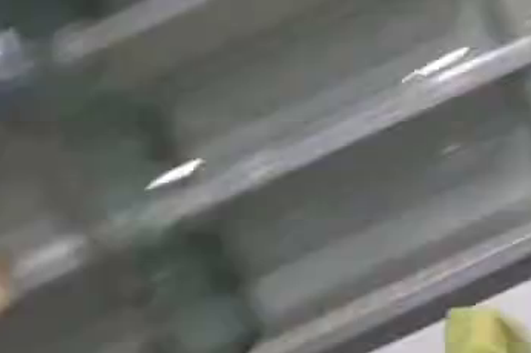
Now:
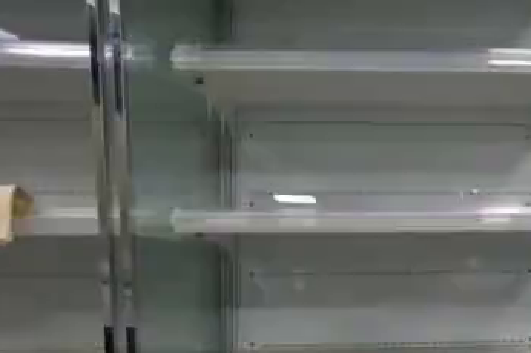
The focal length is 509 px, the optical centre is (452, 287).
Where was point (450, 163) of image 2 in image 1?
[387, 45]
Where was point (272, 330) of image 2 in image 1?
[291, 285]
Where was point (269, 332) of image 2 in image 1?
[289, 287]
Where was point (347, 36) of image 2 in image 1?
out of view
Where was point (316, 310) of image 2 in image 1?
[324, 249]
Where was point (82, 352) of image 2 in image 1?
out of view
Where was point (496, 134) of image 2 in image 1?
out of view
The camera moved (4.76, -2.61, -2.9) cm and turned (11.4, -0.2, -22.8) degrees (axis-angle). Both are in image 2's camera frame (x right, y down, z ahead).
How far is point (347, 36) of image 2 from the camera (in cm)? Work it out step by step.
Match in image 1: out of view, so can't triangulate
Depth ≈ 141.7 cm
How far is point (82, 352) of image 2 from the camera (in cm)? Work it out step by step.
Match in image 1: out of view, so can't triangulate
Depth ≈ 130.8 cm
